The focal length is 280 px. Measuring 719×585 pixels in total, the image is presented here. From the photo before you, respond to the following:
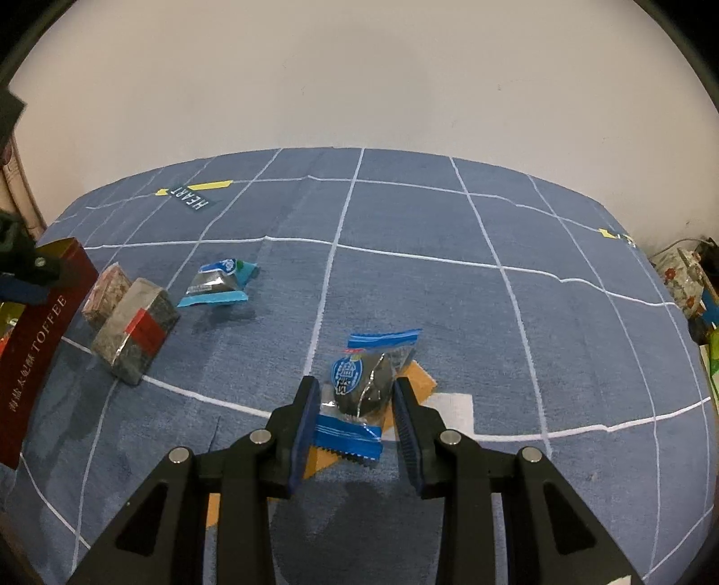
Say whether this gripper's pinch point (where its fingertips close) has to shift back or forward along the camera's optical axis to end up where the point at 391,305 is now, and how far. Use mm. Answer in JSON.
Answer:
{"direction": "forward", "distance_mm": 33}

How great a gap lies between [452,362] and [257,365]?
0.102 metres

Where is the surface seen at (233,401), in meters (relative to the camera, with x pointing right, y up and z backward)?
(-0.060, -0.045, -0.123)

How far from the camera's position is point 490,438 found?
10.9 cm

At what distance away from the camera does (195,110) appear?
31.0 centimetres

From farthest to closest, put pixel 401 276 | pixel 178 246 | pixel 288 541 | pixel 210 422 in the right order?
pixel 178 246 → pixel 401 276 → pixel 210 422 → pixel 288 541

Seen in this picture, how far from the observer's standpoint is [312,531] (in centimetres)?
8.5

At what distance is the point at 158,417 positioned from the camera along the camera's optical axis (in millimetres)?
112

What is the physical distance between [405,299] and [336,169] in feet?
0.711

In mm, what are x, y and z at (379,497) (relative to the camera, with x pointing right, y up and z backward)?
(10, -78, -95)

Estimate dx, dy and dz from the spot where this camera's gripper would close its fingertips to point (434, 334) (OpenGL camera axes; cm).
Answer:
(4.3, 2.4, -1.9)

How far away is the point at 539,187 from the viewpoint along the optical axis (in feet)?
0.996

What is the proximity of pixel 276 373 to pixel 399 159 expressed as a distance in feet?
1.042

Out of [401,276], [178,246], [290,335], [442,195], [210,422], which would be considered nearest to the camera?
[210,422]

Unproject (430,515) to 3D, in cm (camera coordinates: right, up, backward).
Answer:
(3.2, -8.5, -8.9)

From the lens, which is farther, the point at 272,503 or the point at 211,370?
the point at 211,370

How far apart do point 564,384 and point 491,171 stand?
0.318m

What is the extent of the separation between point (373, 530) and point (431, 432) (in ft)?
0.174

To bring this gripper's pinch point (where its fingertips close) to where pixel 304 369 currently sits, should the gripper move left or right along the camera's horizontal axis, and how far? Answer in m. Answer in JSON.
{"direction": "left", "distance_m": 0.026}

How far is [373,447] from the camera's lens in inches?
3.93

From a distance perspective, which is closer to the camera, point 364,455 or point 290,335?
point 364,455

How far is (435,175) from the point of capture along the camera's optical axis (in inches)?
11.53

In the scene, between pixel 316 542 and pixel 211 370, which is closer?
pixel 316 542

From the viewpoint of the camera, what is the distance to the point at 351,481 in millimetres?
100

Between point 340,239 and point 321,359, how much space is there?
0.102 metres

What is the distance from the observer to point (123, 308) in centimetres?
12.8

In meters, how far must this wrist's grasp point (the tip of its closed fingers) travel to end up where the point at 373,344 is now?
0.022
